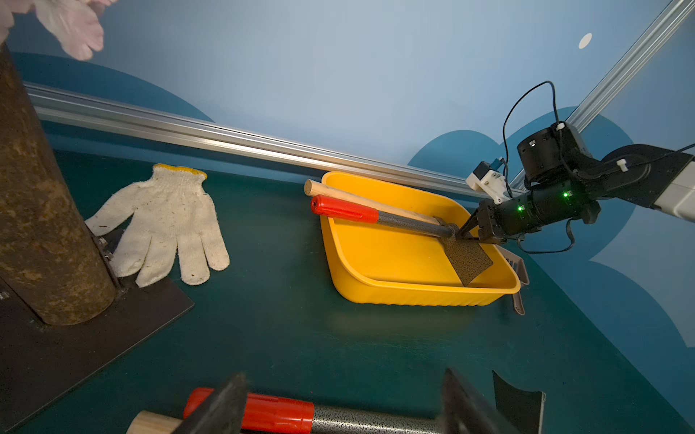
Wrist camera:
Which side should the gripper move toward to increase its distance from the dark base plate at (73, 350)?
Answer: right
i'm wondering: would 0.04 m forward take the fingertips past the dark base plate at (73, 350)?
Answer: No.
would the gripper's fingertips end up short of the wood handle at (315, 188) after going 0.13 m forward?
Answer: Yes.
